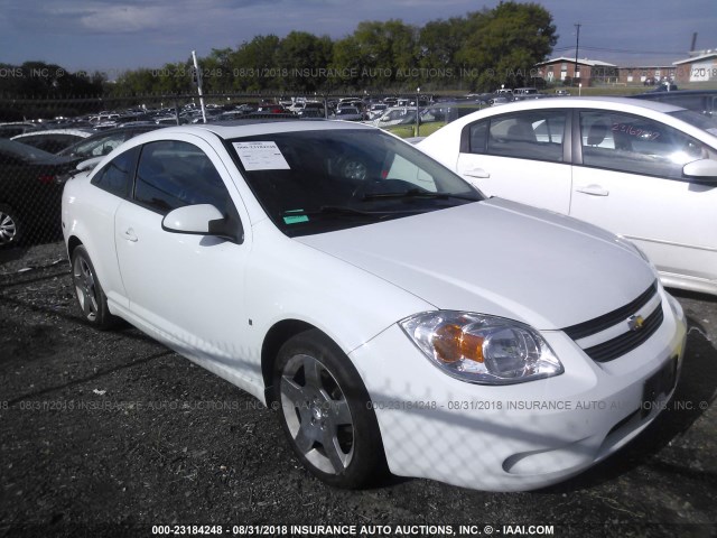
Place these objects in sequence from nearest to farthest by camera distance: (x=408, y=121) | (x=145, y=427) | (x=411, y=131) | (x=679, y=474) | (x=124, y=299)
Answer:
(x=679, y=474)
(x=145, y=427)
(x=124, y=299)
(x=411, y=131)
(x=408, y=121)

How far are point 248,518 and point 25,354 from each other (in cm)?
273

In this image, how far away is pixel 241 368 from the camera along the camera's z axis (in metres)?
2.97

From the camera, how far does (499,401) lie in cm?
207

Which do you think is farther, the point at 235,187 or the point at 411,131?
the point at 411,131

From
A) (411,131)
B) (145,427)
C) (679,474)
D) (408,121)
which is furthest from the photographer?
(408,121)

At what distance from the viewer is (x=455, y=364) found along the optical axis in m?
2.15

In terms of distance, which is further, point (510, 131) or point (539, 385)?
point (510, 131)

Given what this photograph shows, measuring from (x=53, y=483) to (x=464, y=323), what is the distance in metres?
2.10

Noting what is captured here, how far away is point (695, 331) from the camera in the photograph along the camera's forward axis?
4082 mm

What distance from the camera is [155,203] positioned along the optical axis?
3574 millimetres

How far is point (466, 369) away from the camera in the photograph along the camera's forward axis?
2146 mm

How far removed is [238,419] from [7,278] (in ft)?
14.7

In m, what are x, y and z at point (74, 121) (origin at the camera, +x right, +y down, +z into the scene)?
(-12.68, -6.58, 26.12)

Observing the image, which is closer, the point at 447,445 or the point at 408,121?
the point at 447,445

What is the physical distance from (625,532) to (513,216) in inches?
66.1

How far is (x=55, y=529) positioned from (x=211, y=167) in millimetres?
1901

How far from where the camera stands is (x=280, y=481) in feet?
8.83

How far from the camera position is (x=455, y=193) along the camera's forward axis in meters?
3.62

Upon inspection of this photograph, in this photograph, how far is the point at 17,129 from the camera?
18219 millimetres

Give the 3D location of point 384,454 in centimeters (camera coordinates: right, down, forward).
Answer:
(11, 75, 238)

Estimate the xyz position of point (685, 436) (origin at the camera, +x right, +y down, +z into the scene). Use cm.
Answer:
(162, 83, 290)

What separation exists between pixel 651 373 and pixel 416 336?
99cm
